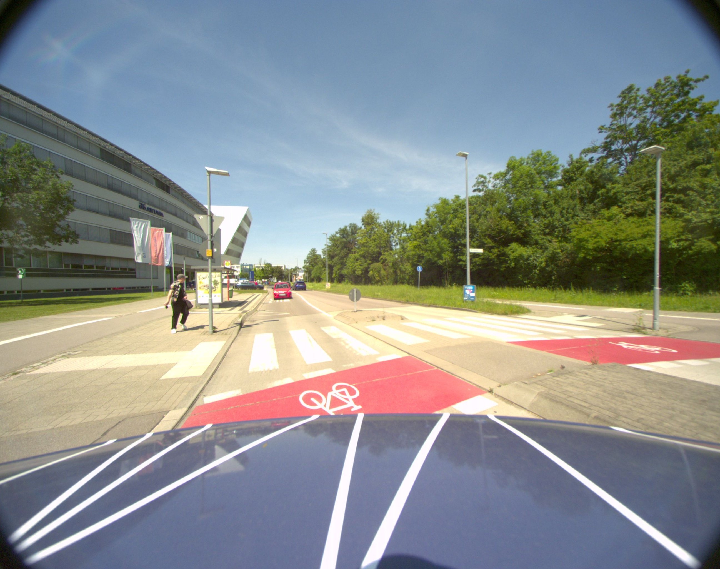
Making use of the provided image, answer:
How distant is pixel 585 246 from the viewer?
50.4 ft

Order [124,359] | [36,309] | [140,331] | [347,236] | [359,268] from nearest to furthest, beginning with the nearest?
[124,359]
[140,331]
[36,309]
[359,268]
[347,236]

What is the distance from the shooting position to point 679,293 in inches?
534

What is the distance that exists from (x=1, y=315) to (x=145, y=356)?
42.5ft

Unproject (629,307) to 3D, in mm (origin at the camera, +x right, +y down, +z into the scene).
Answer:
(12662, 943, 11927)

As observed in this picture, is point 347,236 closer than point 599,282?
No

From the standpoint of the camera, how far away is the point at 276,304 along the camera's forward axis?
64.5 ft

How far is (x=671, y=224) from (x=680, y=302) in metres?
5.68

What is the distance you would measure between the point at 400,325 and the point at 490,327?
125 inches

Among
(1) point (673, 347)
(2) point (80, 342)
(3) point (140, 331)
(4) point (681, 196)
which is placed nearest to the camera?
(1) point (673, 347)

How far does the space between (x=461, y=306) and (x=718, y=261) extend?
13.0m

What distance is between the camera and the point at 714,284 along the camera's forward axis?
42.8 feet

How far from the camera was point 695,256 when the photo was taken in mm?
13715

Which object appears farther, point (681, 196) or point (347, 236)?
point (347, 236)

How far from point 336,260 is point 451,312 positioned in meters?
58.3

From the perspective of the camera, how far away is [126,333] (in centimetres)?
811

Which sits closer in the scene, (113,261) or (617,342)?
(617,342)

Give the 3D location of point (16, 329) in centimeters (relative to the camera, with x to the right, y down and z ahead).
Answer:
(-1174, 142, 860)

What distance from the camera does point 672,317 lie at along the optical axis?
9720 mm

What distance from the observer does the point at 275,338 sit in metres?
7.69

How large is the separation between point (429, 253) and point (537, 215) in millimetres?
10883

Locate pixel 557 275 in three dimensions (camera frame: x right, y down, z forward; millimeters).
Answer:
(14586, -880, 18794)

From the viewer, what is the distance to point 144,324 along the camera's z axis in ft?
31.4
